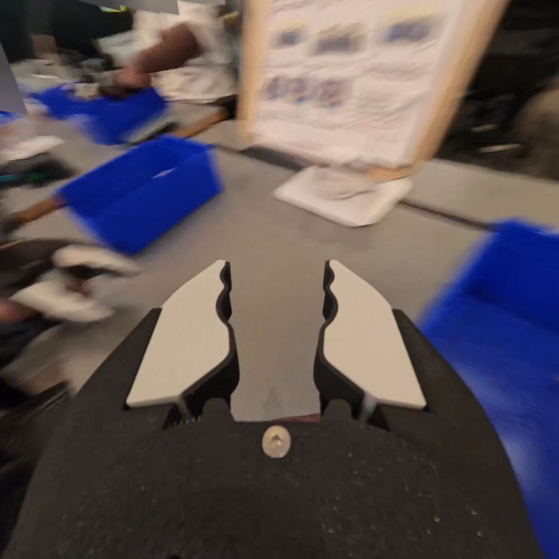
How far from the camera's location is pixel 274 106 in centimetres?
38.6

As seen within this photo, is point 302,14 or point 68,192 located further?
point 68,192

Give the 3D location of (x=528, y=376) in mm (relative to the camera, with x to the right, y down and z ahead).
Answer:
(257, 100, 242)

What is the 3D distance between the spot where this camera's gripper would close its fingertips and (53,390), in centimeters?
56.9

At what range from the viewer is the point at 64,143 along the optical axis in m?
0.966

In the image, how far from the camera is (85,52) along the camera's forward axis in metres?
2.723

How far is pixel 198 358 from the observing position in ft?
0.234

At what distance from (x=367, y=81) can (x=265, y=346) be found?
1.175ft

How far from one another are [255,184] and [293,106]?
226 mm

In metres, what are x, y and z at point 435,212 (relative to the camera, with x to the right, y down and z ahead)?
(0.275, -0.119, 0.413)

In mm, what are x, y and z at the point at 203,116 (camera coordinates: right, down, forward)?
(-282, -609, 875)

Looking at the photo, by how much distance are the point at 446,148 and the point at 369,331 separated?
7.476ft

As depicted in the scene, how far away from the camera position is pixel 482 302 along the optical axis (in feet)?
0.976

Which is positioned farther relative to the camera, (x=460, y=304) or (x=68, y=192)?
(x=68, y=192)

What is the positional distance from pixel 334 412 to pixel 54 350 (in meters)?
1.747

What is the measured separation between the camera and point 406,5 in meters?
0.249

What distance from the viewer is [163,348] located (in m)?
0.074

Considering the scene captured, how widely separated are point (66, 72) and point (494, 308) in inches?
159.88

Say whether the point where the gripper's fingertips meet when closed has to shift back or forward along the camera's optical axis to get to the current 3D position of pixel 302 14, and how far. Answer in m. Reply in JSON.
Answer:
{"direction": "forward", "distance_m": 0.177}

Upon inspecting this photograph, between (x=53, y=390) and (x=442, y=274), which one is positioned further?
(x=53, y=390)

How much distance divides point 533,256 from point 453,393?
11.52 inches

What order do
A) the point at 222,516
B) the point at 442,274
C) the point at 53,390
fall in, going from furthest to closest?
the point at 53,390 > the point at 442,274 > the point at 222,516

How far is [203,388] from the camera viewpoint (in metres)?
0.064

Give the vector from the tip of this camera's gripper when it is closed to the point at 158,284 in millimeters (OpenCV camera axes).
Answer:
(-215, 19, 274)

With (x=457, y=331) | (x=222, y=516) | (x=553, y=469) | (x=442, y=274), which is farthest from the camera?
(x=442, y=274)

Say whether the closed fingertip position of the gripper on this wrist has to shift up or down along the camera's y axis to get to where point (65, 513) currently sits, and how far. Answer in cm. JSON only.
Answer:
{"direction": "down", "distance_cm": 5.2}

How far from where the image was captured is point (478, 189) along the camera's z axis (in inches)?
16.87
